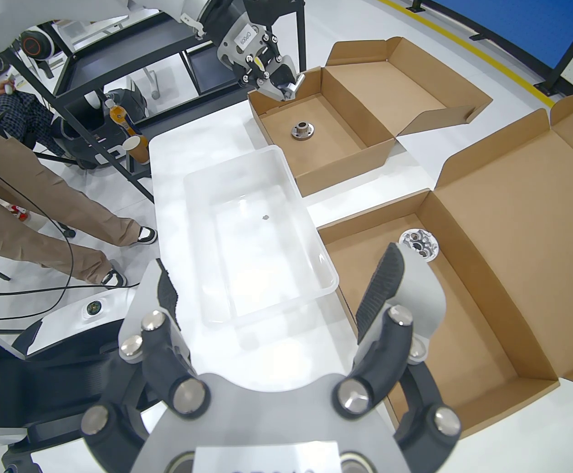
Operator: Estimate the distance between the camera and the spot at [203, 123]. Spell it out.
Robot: Six hundred millimetres
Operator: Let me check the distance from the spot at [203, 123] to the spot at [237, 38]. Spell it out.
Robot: Three hundred forty-five millimetres
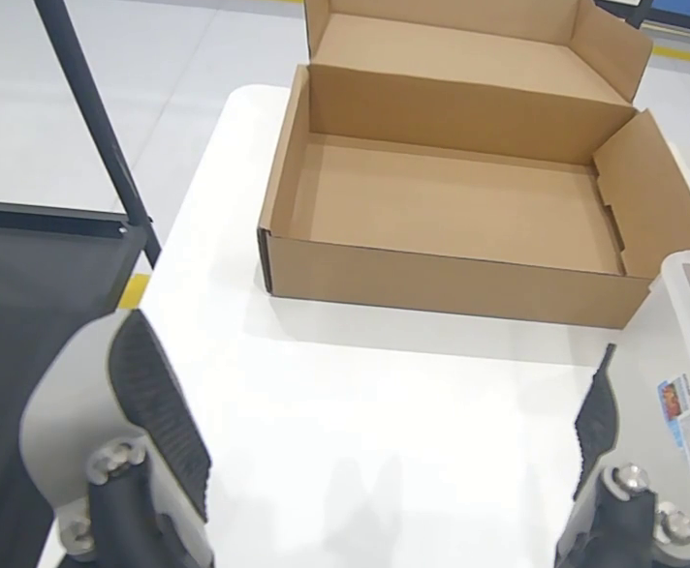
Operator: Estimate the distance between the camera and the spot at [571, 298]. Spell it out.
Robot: Three hundred twenty millimetres
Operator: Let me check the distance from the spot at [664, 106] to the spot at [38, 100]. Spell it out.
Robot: Two thousand sixty-nine millimetres
